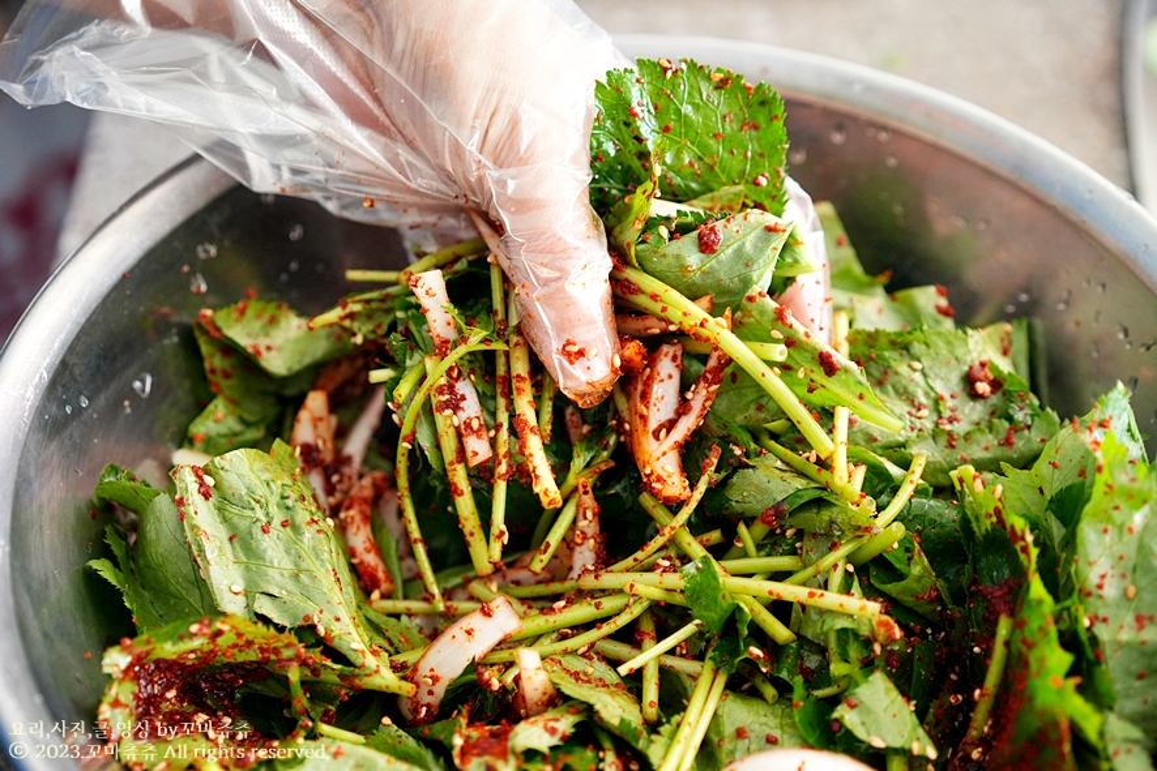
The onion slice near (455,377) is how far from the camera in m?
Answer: Around 0.26 m.
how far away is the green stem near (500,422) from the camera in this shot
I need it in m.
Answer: Somewhere near 0.26 m.
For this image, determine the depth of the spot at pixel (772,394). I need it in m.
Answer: Its depth is about 0.25 m.
